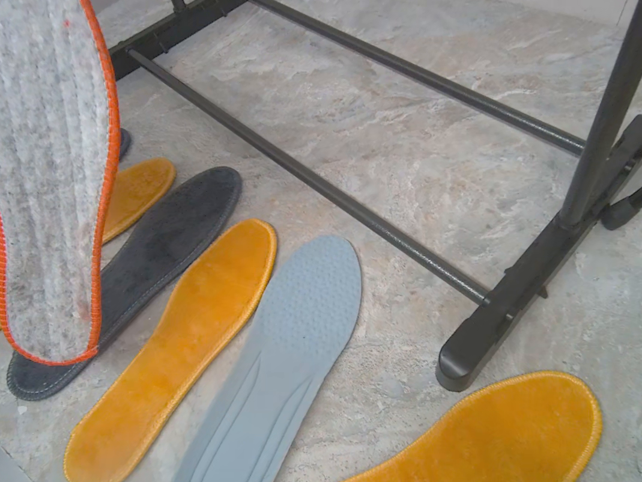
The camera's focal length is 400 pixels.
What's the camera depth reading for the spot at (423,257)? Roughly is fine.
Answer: 0.34 meters
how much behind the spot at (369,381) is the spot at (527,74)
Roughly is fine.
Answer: 0.17 meters
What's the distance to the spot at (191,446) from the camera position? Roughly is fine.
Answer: 0.29 meters
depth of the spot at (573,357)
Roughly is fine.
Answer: 0.27 meters
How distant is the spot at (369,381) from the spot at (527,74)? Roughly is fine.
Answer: 0.38 meters
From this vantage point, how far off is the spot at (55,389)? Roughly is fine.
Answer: 0.34 meters
